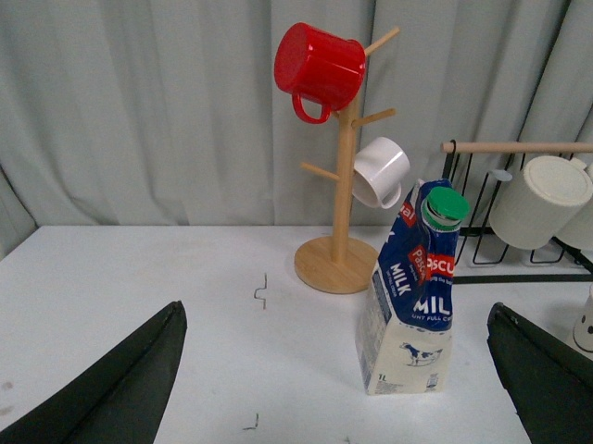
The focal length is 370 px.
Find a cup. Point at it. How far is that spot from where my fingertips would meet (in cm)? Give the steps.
Where the fingertips would meet: at (329, 306), depth ≈ 10.2 cm
Cup: at (382, 164), depth ≈ 46.5 cm
Ahead = object depth − fingertip depth = 46.5 − 10.2 = 36.3 cm
Right of the fingertips ≈ 9.9 cm
Down from the fingertips ≈ -10.2 cm
Straight-line distance = √(ahead² + right² + down²) = √(36.3² + 9.9² + (-10.2)²) = 39.0 cm
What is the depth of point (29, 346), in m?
0.420
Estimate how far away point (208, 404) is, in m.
0.358
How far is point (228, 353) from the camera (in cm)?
41.2
